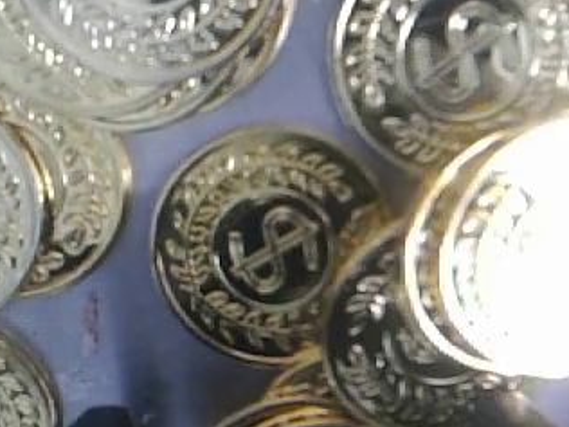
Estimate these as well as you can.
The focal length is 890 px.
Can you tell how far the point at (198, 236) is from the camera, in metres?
It's roughly 0.123 m from the lens.
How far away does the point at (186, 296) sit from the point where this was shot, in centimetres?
Somewhere near 12.4 cm.
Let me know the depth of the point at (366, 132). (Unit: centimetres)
Estimated at 11.6 cm.
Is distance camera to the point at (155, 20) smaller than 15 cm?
Yes.
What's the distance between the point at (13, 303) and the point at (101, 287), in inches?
The distance is about 0.5 in.
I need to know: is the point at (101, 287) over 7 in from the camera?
No.
